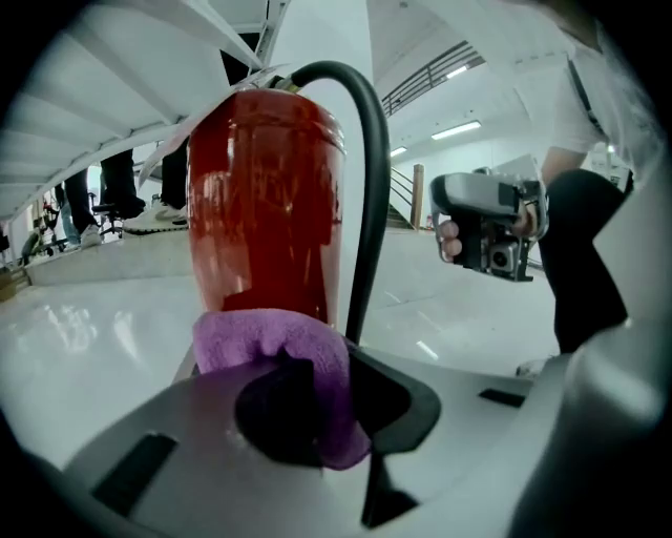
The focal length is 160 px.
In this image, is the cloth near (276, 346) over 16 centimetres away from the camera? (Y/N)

N

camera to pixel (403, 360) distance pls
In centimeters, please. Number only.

35.5

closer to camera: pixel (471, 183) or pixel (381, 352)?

pixel (471, 183)

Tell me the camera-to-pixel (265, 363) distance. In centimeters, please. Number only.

7.2

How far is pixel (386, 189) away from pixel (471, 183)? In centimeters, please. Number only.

8.2

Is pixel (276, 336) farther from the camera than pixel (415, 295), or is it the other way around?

pixel (415, 295)

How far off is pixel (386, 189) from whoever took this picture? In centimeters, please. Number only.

7.4

